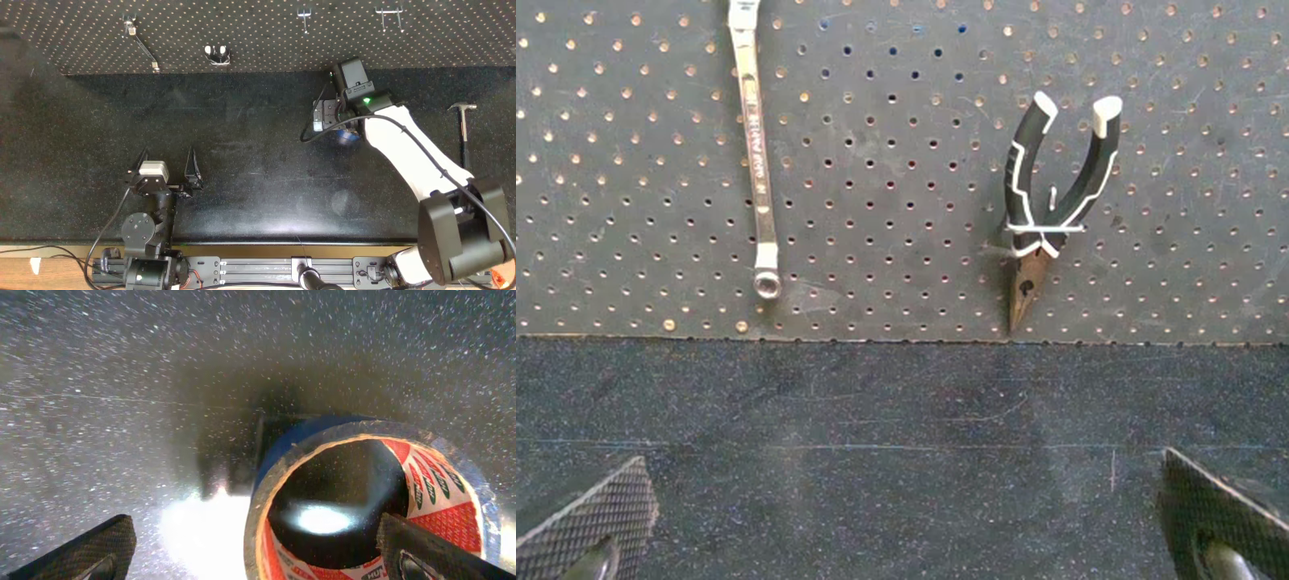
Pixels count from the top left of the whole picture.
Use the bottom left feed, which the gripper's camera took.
the tape roll near (281, 475) alignment move from the gripper's centerline - right 0.008 meters and up 0.020 meters
camera-to-tape roll near (281, 475) distance - 0.090 meters
